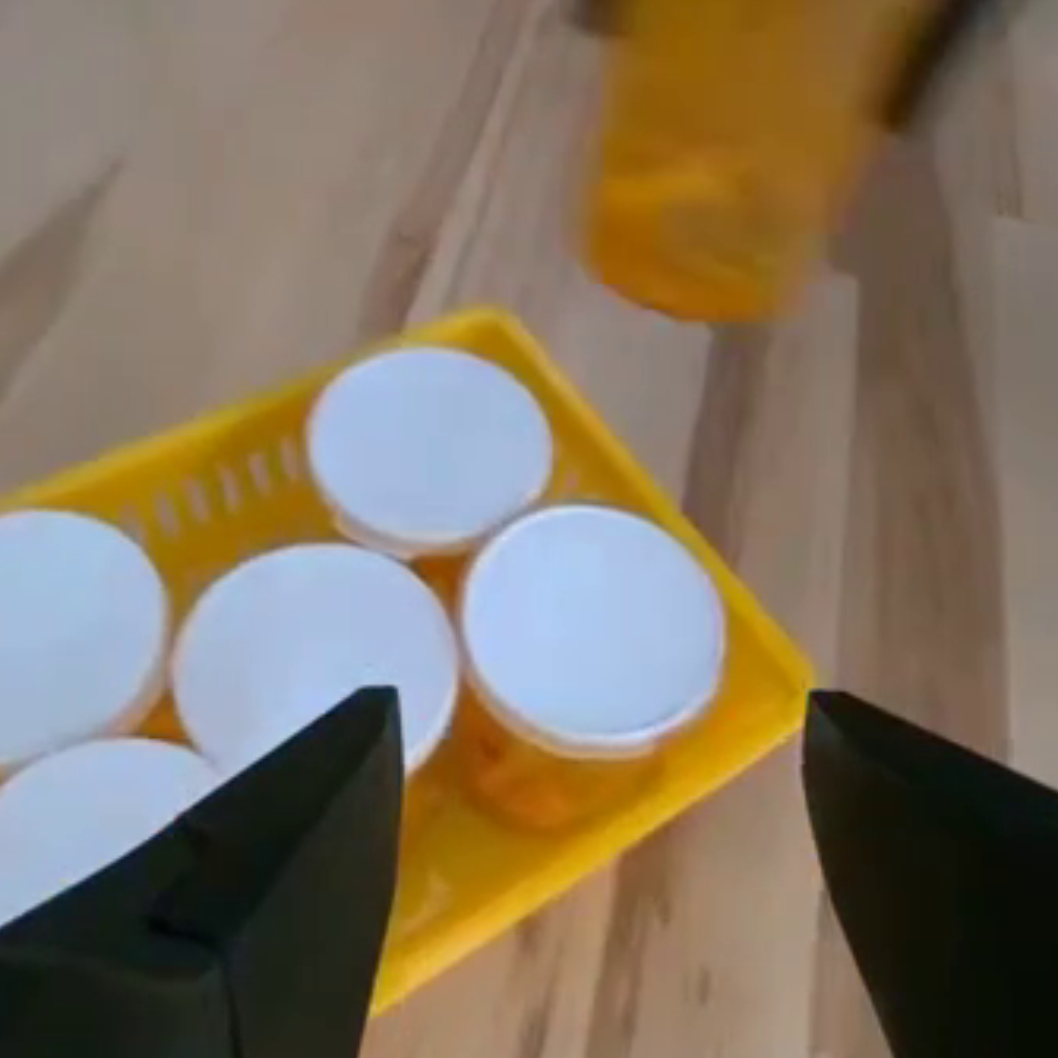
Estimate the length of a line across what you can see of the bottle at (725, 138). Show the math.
Real size ≈ 3.7 cm
Opposite edges: (603, 122), (866, 157)
Size in the image = sqrt((866 - 603)^2 + (157 - 122)^2) = 265 px
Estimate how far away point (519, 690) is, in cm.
16.7
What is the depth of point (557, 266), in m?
0.317
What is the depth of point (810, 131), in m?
0.134
